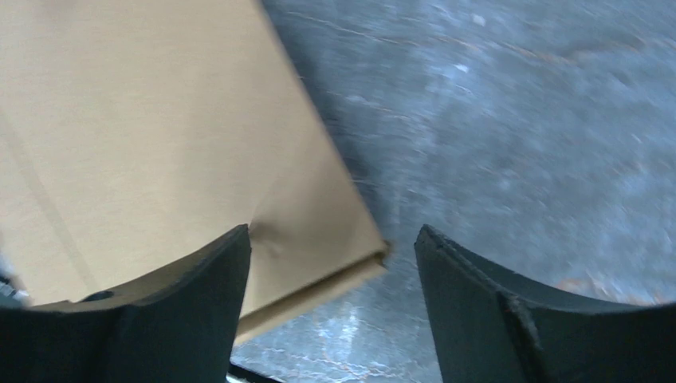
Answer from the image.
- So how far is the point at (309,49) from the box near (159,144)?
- Taking depth into account, the point at (309,49) and the box near (159,144) are 85 mm apart.
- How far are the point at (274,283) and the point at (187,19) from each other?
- The actual distance between the point at (274,283) and the point at (187,19) is close to 121 mm.
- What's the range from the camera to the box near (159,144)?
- The estimated depth of the box near (159,144) from the camera is 152 mm.
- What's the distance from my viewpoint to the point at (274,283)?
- The camera is separated from the point at (274,283) by 155 mm.
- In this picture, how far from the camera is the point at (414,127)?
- The point at (414,127) sits 175 mm from the camera.
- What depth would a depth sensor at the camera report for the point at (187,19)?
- The distance between the lens and the point at (187,19) is 147 mm.
